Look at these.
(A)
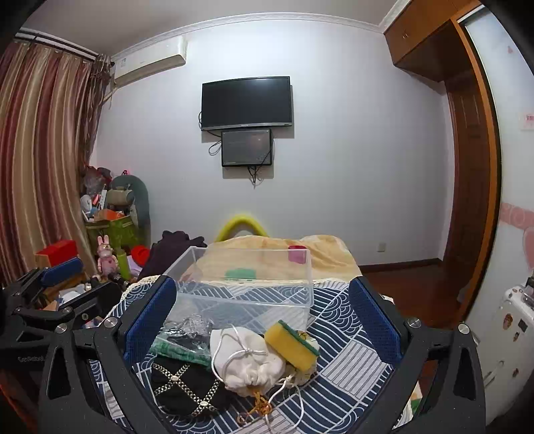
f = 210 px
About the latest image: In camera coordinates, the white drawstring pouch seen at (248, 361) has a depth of 0.6 feet.
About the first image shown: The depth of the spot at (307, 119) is 4.8 feet.
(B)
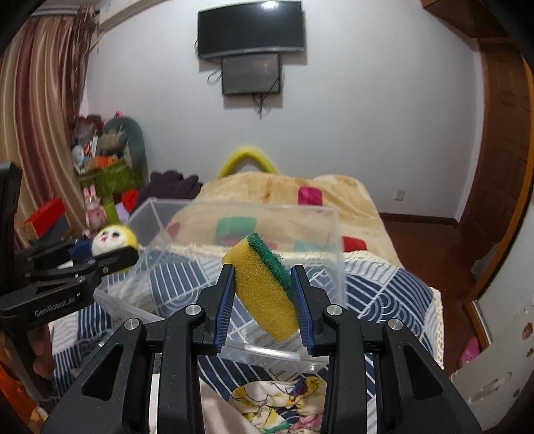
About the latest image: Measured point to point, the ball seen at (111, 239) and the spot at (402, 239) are 5.9 feet apart.
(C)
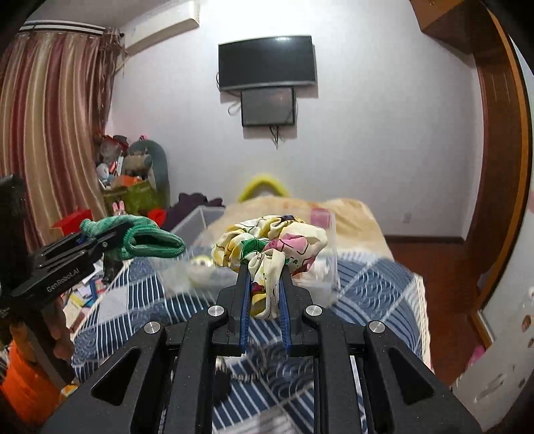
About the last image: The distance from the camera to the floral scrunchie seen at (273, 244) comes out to 0.4 feet.
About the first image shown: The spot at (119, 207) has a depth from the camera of 5.1 feet.
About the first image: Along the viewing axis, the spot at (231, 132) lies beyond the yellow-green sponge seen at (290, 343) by 4.2 feet.
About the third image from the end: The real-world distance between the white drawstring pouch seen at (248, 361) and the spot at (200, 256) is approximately 0.9 feet.
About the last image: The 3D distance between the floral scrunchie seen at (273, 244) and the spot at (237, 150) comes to 5.1 feet.
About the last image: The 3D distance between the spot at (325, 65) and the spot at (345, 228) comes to 4.1 feet.
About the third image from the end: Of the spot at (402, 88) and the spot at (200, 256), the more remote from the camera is the spot at (402, 88).
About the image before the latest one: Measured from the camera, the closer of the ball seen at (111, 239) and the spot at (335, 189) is the ball seen at (111, 239).
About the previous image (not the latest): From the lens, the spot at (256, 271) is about 0.4 feet away.
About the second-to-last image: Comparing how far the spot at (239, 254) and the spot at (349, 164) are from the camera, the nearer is the spot at (239, 254).
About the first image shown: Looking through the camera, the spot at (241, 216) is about 5.6 feet away.
